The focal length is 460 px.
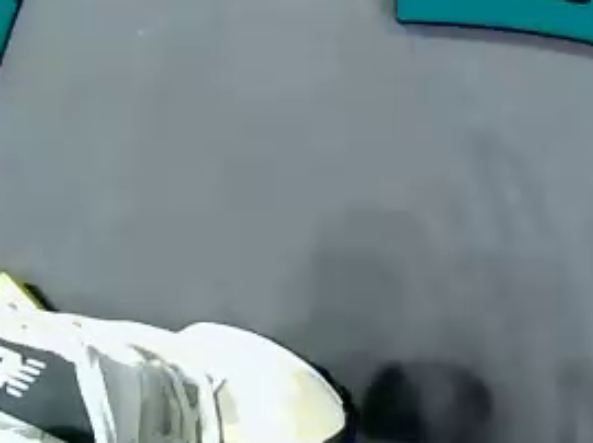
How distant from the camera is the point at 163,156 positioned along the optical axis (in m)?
0.320

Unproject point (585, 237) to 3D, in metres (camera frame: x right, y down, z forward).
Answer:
(0.180, 0.003, 0.249)

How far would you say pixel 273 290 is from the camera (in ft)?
0.910

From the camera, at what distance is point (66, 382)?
24.9cm

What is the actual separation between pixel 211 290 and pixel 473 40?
0.821ft

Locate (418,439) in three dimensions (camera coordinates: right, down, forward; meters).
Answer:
(0.073, 0.119, 0.237)

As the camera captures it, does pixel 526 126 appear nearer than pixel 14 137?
Yes

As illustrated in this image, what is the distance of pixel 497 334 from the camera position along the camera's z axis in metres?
0.246

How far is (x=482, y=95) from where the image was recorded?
0.937ft

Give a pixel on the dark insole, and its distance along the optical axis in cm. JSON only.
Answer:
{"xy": [12, 373], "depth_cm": 25.4}

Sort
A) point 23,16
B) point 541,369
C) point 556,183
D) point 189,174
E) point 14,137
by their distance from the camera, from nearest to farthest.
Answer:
point 541,369 → point 556,183 → point 189,174 → point 14,137 → point 23,16

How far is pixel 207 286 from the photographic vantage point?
28.6 centimetres

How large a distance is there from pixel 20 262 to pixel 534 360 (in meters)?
0.372

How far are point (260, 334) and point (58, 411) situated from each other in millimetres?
137

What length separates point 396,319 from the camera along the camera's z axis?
25.9cm

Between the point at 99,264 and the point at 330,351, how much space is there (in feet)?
0.562

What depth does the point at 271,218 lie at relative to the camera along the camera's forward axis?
11.43 inches

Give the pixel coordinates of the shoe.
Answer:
(128, 411)

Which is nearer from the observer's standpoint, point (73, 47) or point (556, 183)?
point (556, 183)
